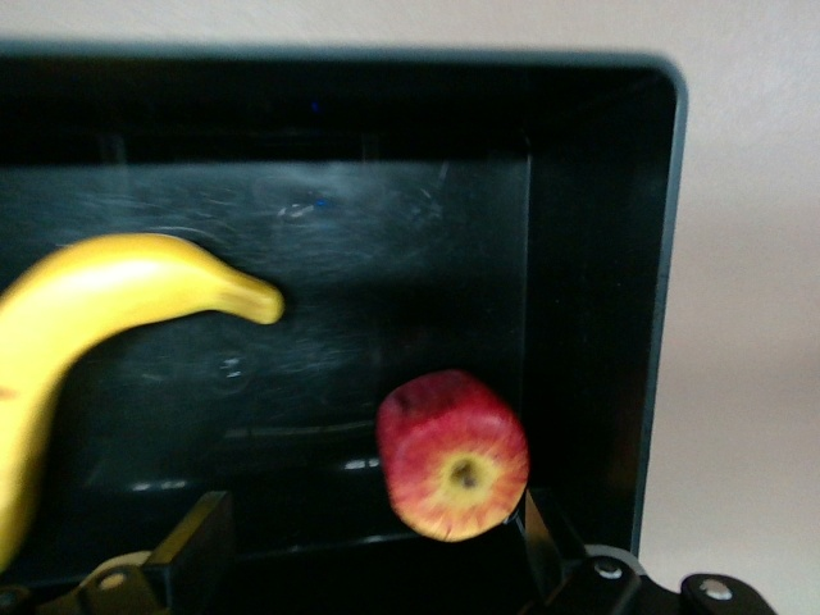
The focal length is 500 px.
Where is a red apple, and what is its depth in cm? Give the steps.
Location: (454, 454)
Edges: (436, 372), (472, 536)
Size in pixels = √((472 - 436)² + (536 - 372)²) = 168 px
True size ≈ 7.3 cm
Depth = focal length · true size / size in pixels = 500 · 7.3 / 168 = 21.7 cm
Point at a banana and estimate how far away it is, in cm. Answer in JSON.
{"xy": [106, 285], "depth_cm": 19.2}
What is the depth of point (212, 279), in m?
0.205
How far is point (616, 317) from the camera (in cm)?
18.5
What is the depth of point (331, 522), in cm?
27.2
